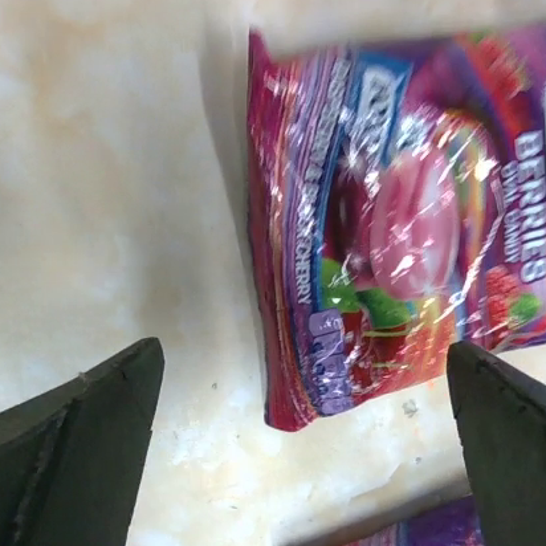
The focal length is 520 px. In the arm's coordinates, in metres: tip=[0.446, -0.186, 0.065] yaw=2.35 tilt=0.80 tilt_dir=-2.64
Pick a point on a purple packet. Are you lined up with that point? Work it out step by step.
Purple packet: at (455, 220)
Going straight down, the gripper lands at: (283, 335)
Error right in the picture ≈ 0.058 m
Error up in the picture ≈ 0.039 m
Picture right, in the arm's axes = (cos(yaw), sin(yaw)) = (cos(2.35), sin(2.35)) = (-0.703, 0.711)
Picture up, in the arm's axes = (-sin(yaw), cos(yaw)) = (-0.711, -0.703)
Move = error right · picture right + error up · picture up = 0.058 · (-0.703, 0.711) + 0.039 · (-0.711, -0.703) = (-0.069, 0.014) m
Target = tip + move = (0.446, -0.186) + (-0.069, 0.014) = (0.377, -0.172) m
Length of the move = √((-0.069)² + 0.014²) = 0.070 m
Lined up (within 0.02 m)? 0.070 ≥ 0.02, so no
